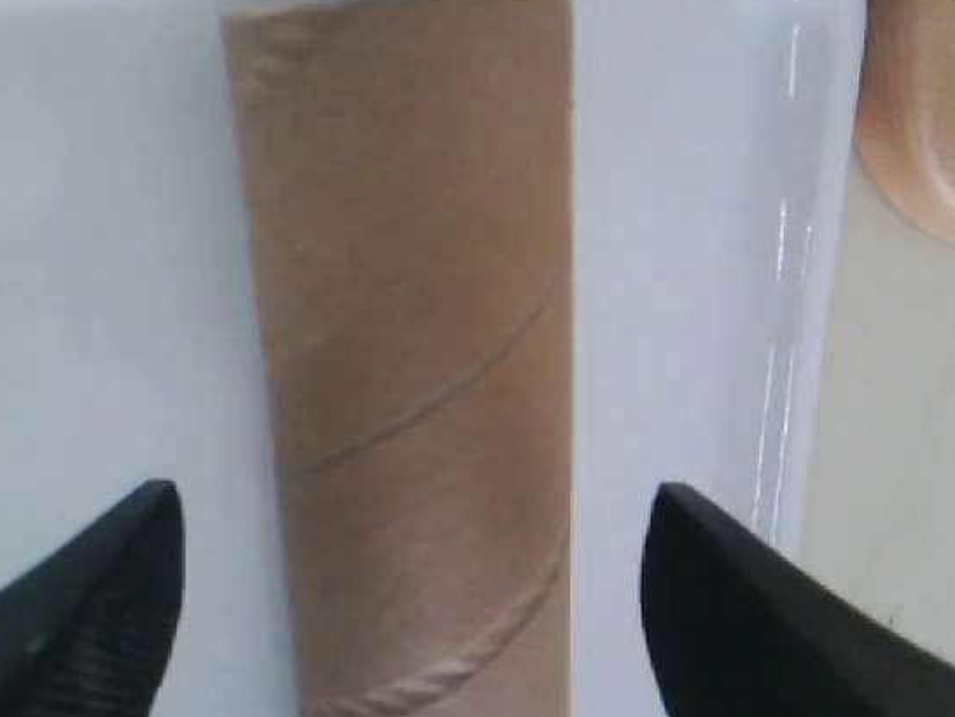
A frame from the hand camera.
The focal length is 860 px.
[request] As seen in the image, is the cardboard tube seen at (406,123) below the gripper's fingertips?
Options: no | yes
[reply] no
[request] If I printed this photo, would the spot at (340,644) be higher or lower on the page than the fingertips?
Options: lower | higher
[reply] lower
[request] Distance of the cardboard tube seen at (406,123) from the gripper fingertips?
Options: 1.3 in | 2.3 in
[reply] 2.3 in
